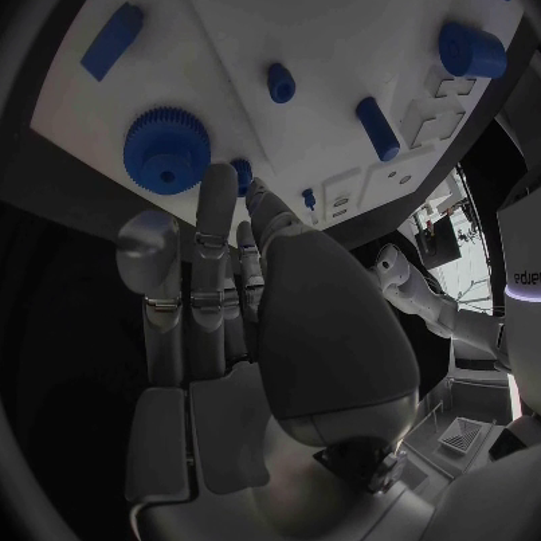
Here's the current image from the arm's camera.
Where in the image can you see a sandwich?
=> Not in view
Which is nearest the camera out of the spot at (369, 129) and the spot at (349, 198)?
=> The spot at (369, 129)
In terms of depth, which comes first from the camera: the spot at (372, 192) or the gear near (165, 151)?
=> The gear near (165, 151)
